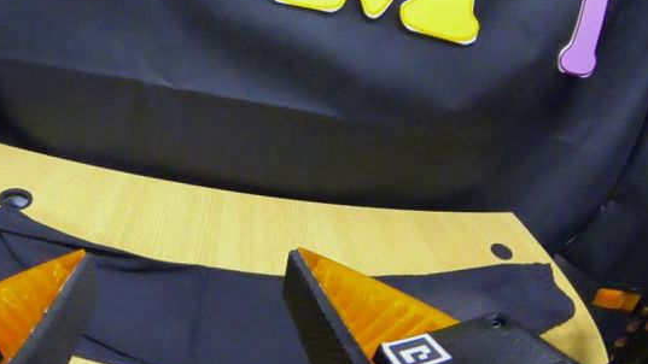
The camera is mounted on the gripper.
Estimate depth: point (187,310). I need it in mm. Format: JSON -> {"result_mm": 373}
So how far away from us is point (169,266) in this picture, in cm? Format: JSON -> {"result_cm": 41.2}
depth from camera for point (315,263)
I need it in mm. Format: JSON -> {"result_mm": 144}
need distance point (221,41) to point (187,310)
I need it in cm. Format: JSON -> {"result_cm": 39.5}
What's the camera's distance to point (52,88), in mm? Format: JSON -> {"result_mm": 458}
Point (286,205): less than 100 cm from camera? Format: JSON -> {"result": true}
